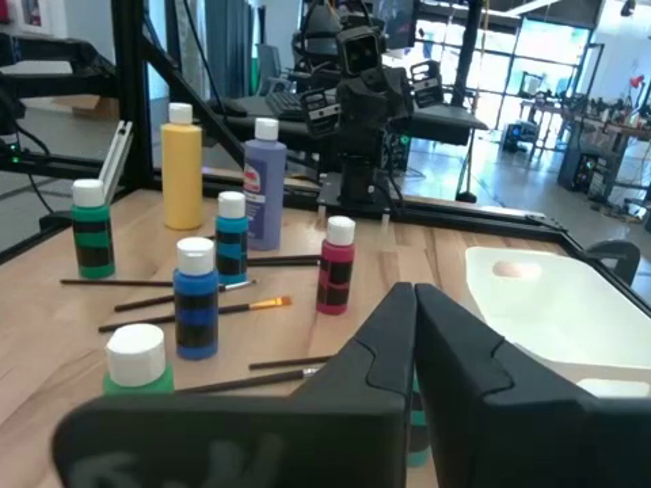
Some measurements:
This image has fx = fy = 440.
If a background remover erased everything farther away than the nearer of the yellow bottle located at (x=181, y=134) and the white cap located at (x=134, y=344), would the yellow bottle located at (x=181, y=134) survive? no
Should the camera swing right or left to carry the white cap located at (x=134, y=344) away from the centre of the view? right
If the true camera distance of the yellow bottle located at (x=181, y=134) were mistakenly recorded as the distance of the white cap located at (x=134, y=344), would the recorded value for the white cap located at (x=134, y=344) be too low or too high? too high
Plotting raw top-origin pixel (x, y) centers on a standard y-up chart, which point sits nearer the chart's bottom, the white cap located at (x=134, y=344) or the yellow bottle located at (x=181, y=134)? the yellow bottle
